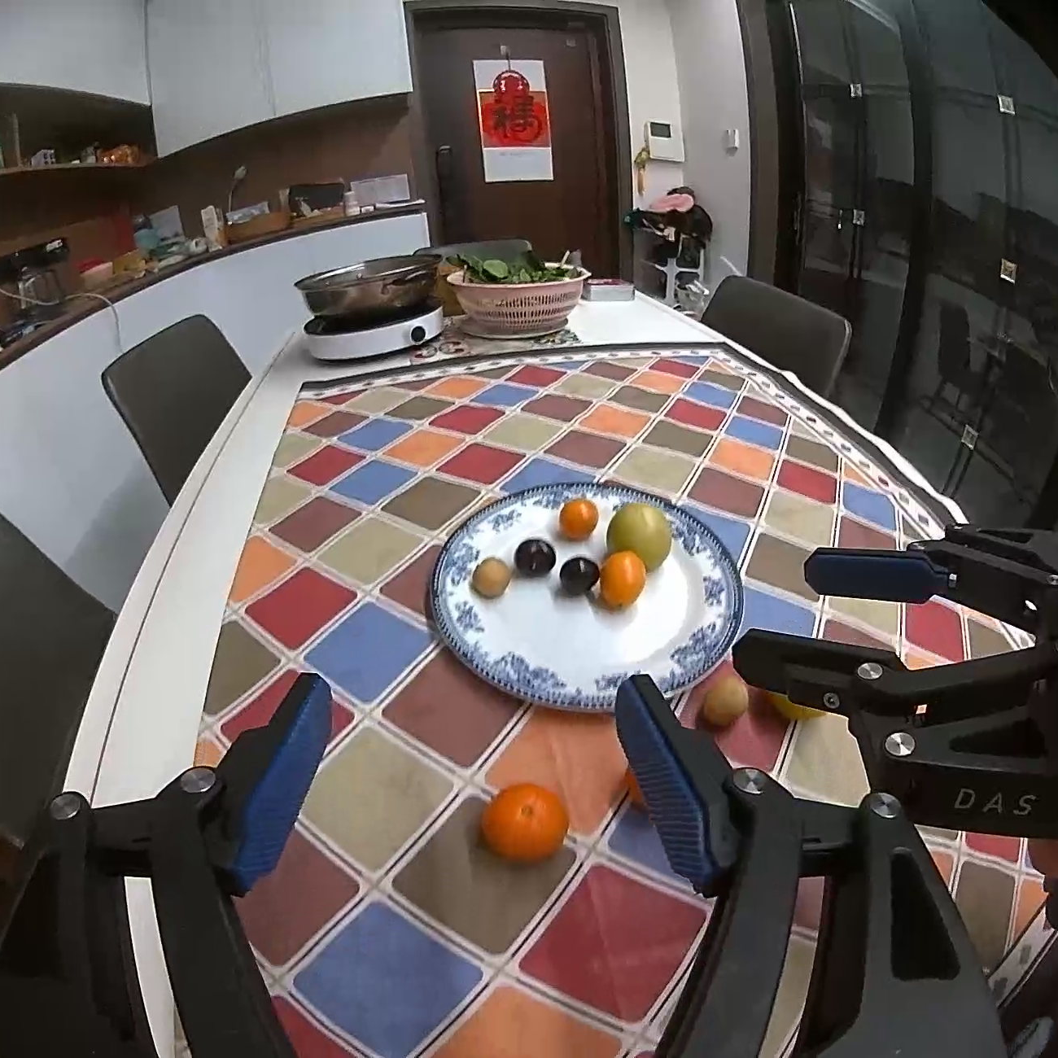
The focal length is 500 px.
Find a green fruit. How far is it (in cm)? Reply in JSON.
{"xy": [640, 526], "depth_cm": 33.2}
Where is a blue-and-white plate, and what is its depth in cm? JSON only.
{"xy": [562, 652], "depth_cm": 30.1}
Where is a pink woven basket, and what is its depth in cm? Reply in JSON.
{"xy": [500, 306], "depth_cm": 73.1}
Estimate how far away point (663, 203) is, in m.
1.711
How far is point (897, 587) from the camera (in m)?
0.132
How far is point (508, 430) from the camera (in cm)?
53.8
